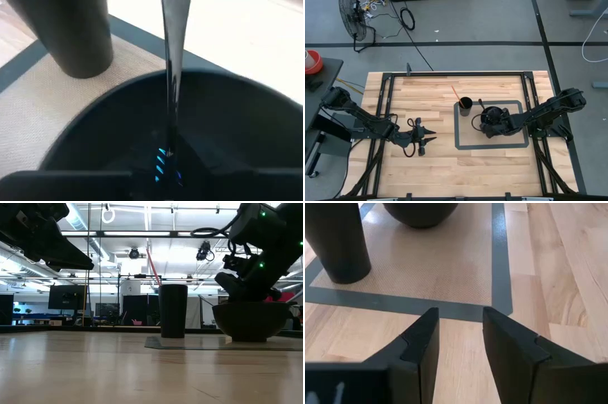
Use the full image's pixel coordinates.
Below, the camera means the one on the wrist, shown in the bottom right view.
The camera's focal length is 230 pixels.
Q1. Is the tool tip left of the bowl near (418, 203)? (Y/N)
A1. N

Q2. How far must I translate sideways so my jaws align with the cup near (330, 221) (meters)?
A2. 0.131 meters to the left

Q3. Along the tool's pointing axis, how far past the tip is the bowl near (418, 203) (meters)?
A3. ~0.264 meters

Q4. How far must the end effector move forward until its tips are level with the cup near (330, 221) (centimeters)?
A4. ~15.5 centimeters

